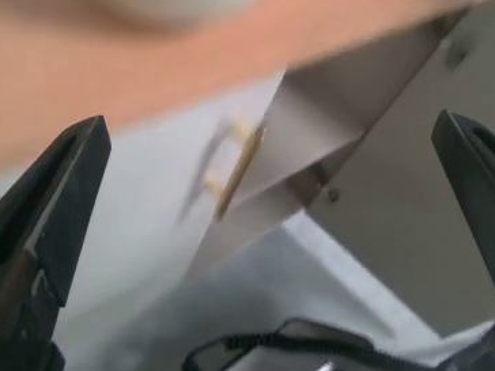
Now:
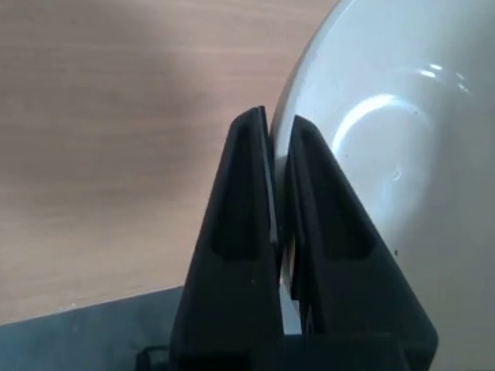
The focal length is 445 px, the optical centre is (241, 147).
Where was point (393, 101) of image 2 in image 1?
out of view
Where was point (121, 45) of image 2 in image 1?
out of view
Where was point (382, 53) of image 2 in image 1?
out of view
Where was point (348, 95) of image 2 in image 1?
out of view
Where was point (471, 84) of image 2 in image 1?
out of view
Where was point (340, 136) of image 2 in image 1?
out of view
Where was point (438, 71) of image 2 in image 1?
out of view
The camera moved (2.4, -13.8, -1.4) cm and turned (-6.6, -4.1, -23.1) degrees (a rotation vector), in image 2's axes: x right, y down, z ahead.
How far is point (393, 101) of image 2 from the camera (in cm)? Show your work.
Match in image 1: out of view, so can't triangulate
Estimated depth ≈ 17.0 cm
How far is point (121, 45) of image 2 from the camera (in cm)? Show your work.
Match in image 1: out of view, so can't triangulate
Estimated depth ≈ 26.5 cm
